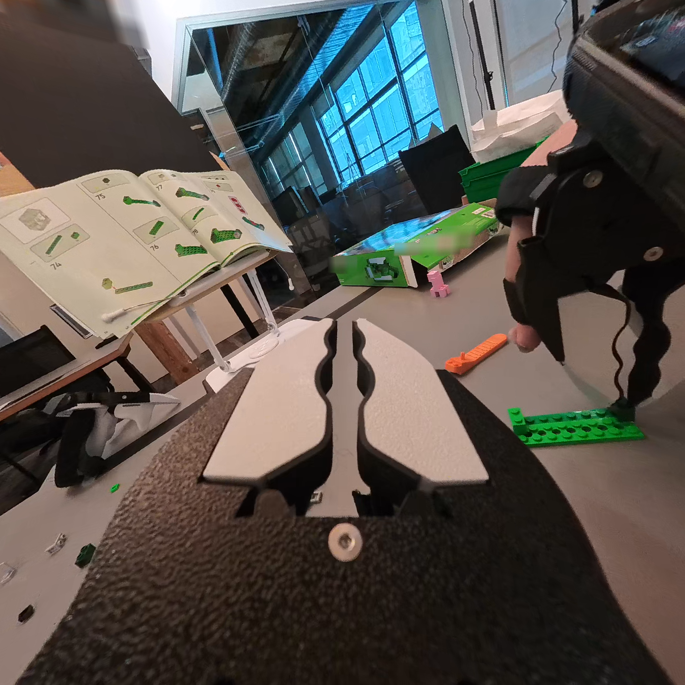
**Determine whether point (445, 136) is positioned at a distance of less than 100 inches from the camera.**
Yes

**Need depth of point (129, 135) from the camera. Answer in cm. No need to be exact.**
44 centimeters

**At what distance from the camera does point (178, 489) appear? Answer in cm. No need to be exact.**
6 centimeters

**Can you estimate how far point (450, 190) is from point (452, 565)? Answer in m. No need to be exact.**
1.68 meters

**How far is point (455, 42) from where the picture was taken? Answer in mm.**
3260 millimeters

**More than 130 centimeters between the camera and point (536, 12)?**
Yes

